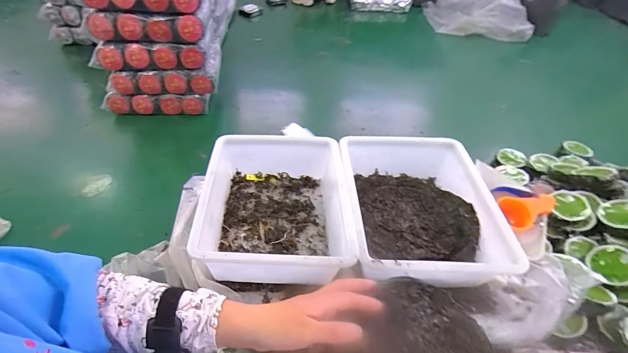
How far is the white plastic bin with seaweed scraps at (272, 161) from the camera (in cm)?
68.6
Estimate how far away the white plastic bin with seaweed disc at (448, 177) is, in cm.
69.8
